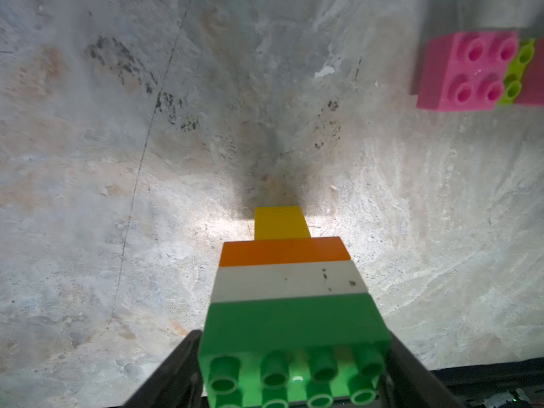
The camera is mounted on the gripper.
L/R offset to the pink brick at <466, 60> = Right: 3.2 inches.
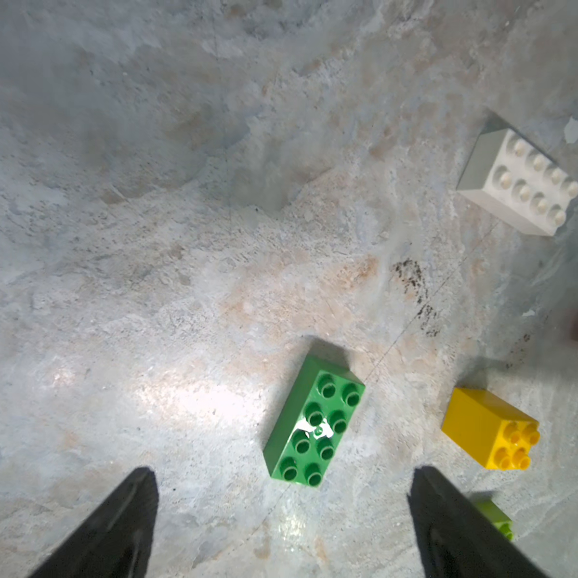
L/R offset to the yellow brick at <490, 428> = Right: 5.0 inches.
